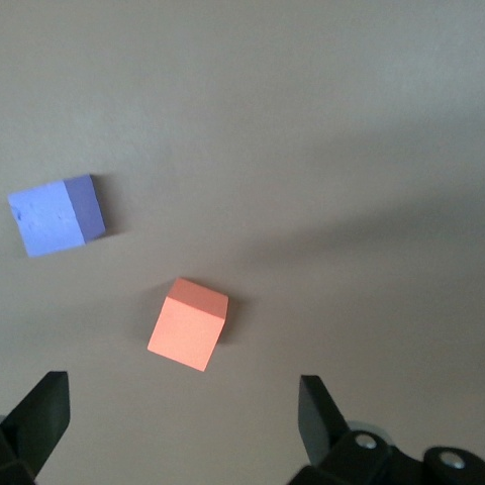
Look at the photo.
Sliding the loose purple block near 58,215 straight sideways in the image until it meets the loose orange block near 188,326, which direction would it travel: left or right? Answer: right
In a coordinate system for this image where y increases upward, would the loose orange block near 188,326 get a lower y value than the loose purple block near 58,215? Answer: yes
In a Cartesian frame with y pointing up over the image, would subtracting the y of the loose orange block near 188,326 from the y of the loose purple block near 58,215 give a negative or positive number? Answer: positive
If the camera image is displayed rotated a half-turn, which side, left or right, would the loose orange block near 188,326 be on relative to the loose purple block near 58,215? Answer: left
